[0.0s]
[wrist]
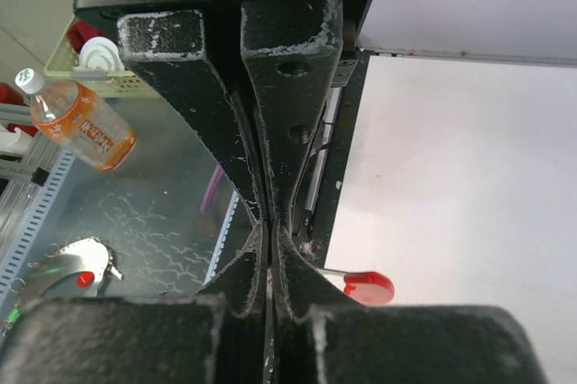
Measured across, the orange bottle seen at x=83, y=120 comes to 0.09 m.
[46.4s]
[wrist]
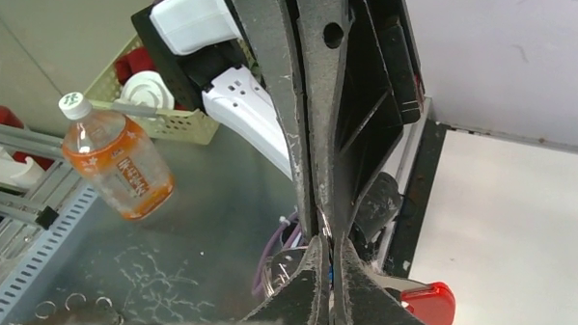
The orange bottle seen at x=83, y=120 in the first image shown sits 0.51 m from the camera.
